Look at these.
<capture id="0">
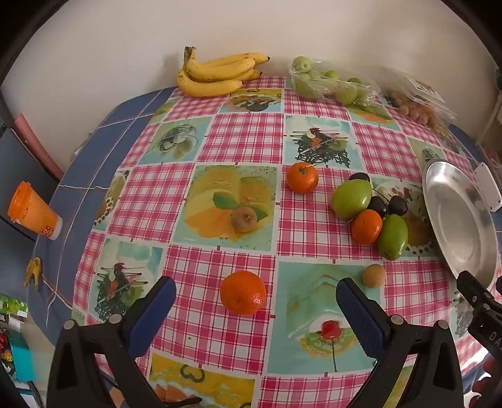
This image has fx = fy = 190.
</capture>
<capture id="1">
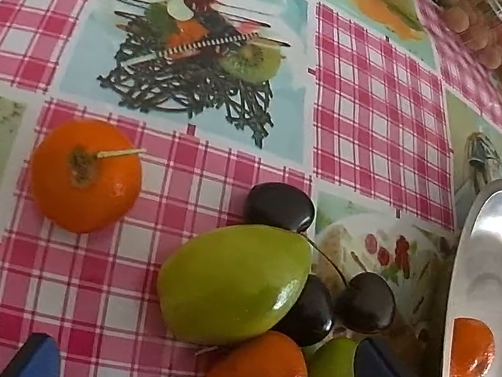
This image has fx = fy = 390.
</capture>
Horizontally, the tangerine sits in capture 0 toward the right.
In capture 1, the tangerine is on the left.
